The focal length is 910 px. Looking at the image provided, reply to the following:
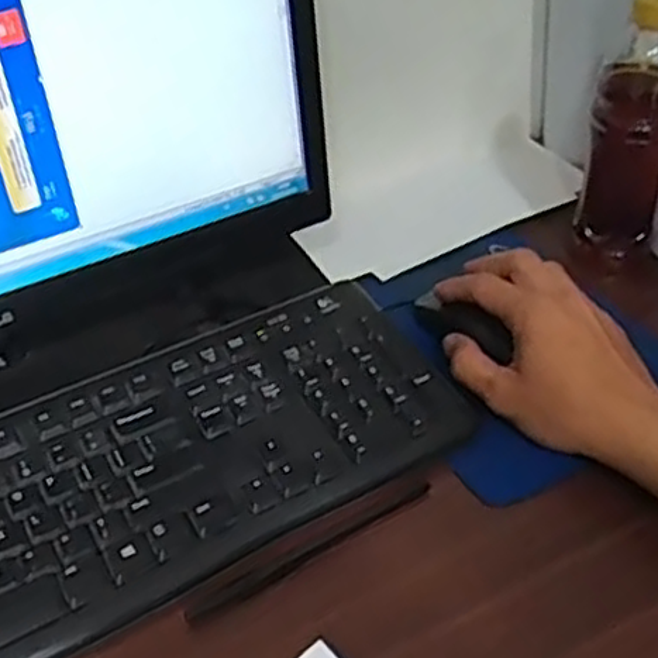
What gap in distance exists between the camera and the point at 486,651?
17.02 inches

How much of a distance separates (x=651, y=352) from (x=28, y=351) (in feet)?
1.313

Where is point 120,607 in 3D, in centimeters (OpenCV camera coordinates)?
(-10.1, 13.6, 44.5)

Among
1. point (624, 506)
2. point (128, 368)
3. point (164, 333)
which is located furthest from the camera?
point (164, 333)

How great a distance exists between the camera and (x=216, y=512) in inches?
18.78

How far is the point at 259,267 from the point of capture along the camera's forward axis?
0.644 m

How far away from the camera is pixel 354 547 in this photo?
1.549 ft

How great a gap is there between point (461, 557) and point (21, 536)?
0.738 feet

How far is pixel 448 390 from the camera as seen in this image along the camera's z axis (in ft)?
1.760

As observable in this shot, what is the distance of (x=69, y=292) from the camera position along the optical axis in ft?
1.965

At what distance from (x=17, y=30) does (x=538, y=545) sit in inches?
14.38

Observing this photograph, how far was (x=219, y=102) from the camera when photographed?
681mm

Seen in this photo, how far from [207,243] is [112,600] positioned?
0.267 m

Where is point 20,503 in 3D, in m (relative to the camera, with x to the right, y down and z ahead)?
(-0.163, 0.092, 0.481)

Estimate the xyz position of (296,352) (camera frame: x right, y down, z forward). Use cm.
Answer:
(-2.0, 1.5, 56.0)

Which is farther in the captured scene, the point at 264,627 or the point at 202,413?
the point at 202,413

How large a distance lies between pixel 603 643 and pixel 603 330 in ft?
0.567

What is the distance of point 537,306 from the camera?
52.4 cm

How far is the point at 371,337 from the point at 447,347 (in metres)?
0.048

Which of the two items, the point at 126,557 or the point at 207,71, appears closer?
the point at 126,557

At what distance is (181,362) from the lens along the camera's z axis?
0.552 m

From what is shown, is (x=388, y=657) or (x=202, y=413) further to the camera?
(x=202, y=413)

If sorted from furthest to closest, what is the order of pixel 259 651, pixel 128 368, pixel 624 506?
pixel 128 368, pixel 624 506, pixel 259 651
